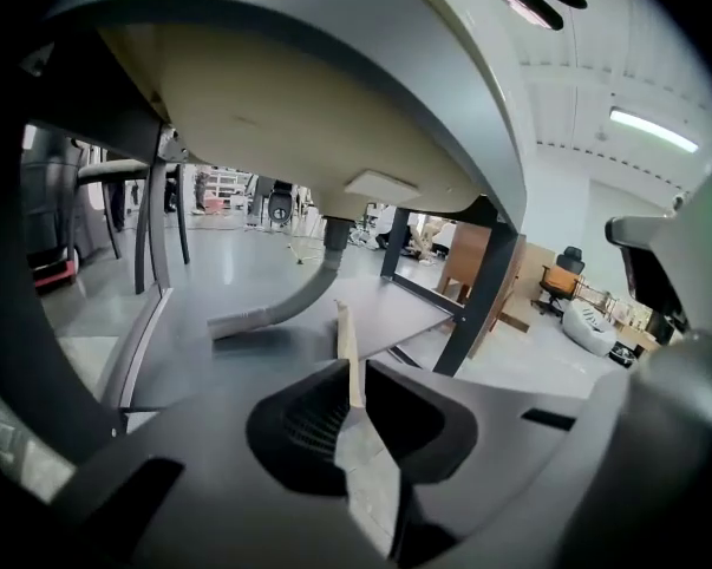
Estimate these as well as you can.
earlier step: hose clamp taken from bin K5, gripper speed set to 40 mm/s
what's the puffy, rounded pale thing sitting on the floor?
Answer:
looks like a beanbag seat
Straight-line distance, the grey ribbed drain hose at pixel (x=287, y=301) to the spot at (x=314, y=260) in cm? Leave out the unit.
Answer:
86.3
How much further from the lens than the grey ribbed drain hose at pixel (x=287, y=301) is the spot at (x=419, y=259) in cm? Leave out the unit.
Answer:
172.1
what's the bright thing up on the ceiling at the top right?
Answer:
It's a long strip light.
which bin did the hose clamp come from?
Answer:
The hose clamp came from bin K5.
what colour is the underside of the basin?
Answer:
It's a beige or cream colour.
